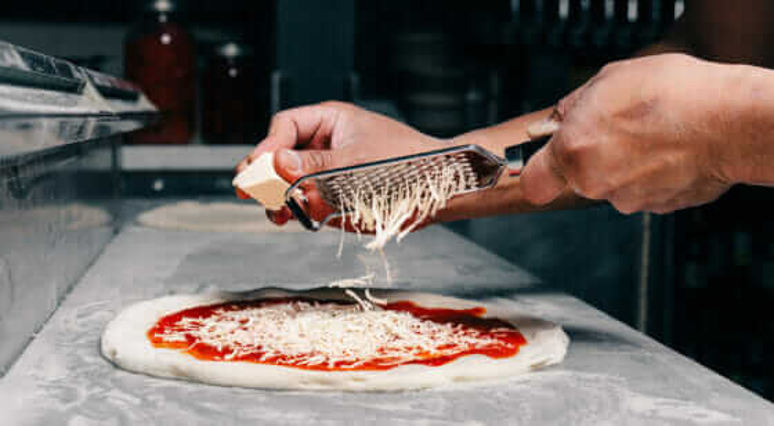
Q1. Is the cheese grater at column 409, row 172 in excess of 50 inches from the lens?
A1. No

Q2. Compute the depth of the block of cheese in camera coordinates. (Unit: inches)
A2. 32.4 inches

Q3. Estimate the distance from the camera to the raw pizza dough at column 264, row 375. (Unit: inches)
A3. 27.7 inches

